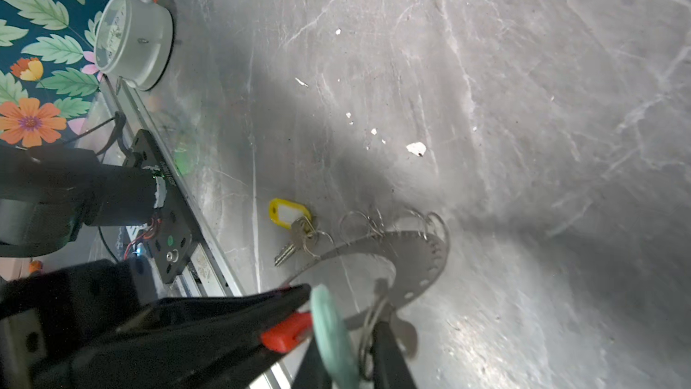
Question: To reach where the pale green tag near (334,338) sits, must the yellow tag near (288,211) move closer to the camera or farther from the camera?
Answer: closer

Question: Toward which side edge of the image should the white round clock near (131,35) be moved to line up with the gripper?
Answer: right

Question: left or right: which way does the yellow tag near (288,211) go to reach the white round clock near (131,35)?
Answer: left

